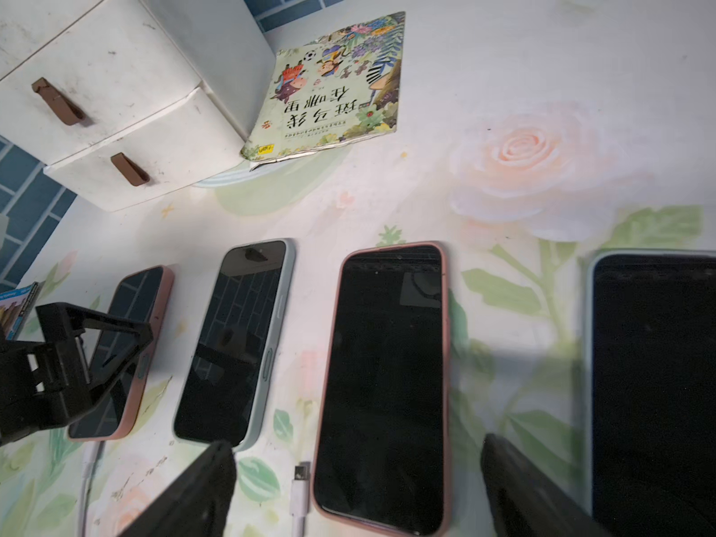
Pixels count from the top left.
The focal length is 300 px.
Relative to the hand, does the white plug fall on the left or right? Answer: left
how about the white plug, up or down from the tool axis in the gripper cam? Answer: down
What's the lateral misalignment of the pink phone relative to the jaws? Answer in millimetres. Roughly is fine. Answer: 17 mm right
